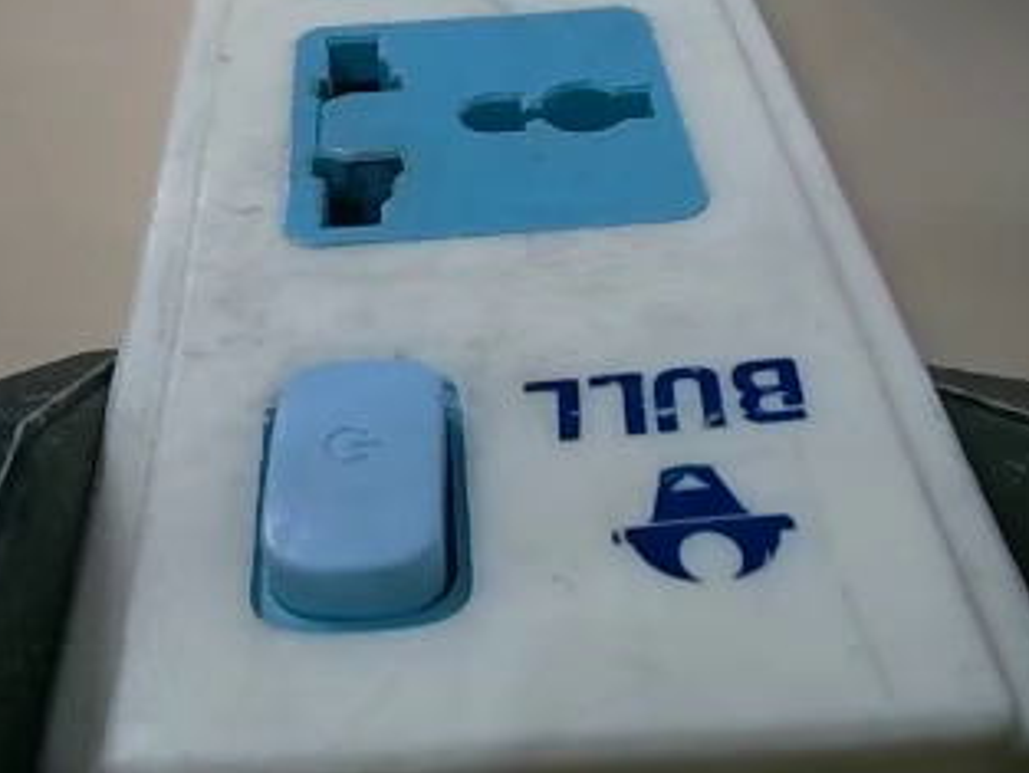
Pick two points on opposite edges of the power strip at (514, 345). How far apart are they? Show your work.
Real size ≈ 5.3 cm
Edge pixels: (142, 275), (943, 426)
Size in pixels = sqrt((943 - 142)^2 + (426 - 275)^2) = 815 px
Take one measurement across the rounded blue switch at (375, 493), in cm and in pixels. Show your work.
Real size ≈ 1.0 cm
Edge pixels: (264, 493), (448, 493)
Size in pixels = 448 - 264 = 184 px
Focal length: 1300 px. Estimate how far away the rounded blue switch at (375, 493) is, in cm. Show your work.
Distance = focal length * real size / size in pixels = 1300 * 1.0 / 184 = 7.1 cm
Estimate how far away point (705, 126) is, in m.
0.10
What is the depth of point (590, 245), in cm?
9.2
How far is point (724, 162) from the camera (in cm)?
9.8
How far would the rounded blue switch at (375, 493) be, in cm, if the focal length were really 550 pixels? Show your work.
Distance = focal length * real size / size in pixels = 550 * 1.0 / 184 = 3.0 cm
